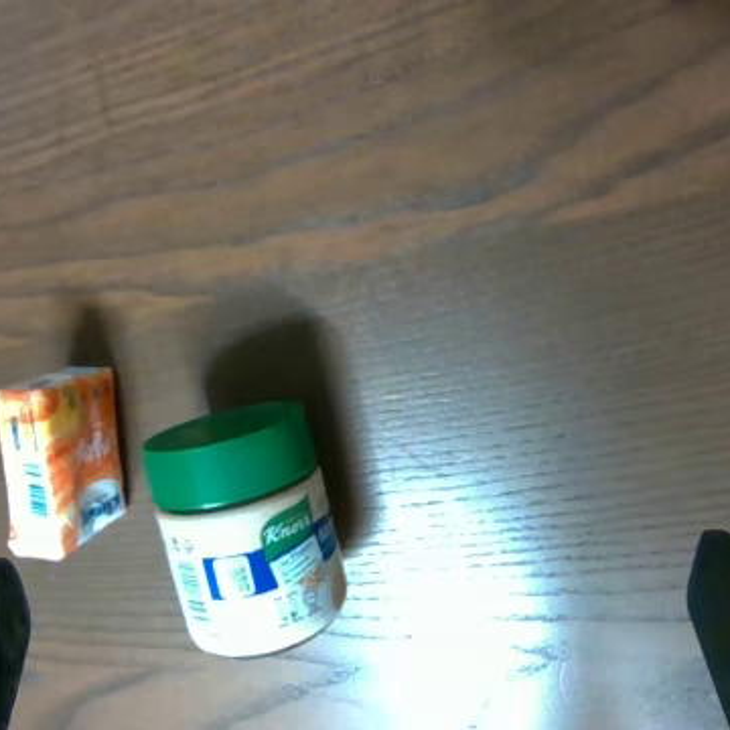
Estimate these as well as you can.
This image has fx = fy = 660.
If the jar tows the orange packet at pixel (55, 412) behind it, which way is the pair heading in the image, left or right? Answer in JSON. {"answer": "right"}
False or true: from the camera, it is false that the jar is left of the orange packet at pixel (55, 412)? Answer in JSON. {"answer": "true"}
